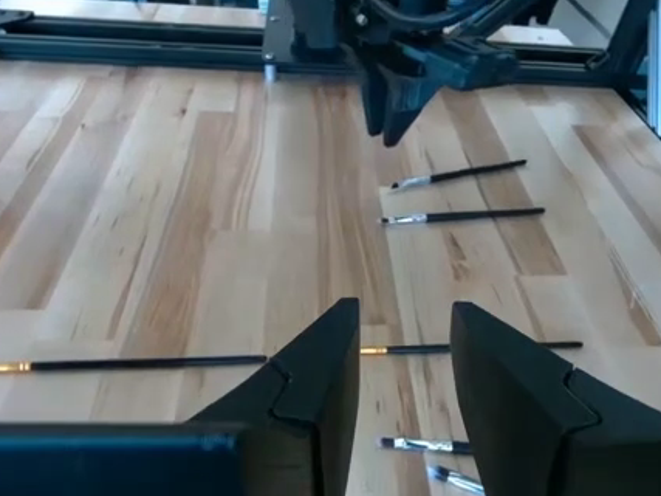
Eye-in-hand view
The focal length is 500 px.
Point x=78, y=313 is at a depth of 320 mm.
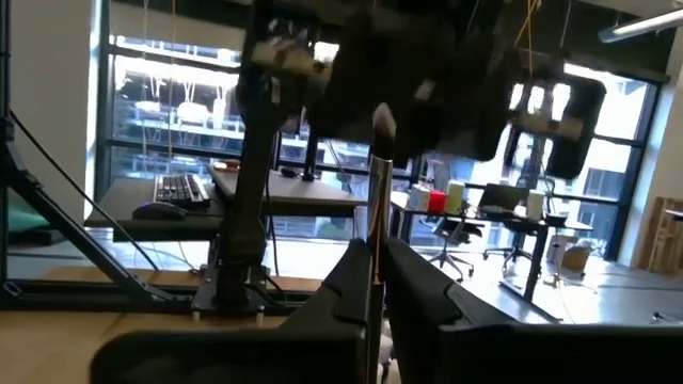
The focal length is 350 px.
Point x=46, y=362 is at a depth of 441 mm.
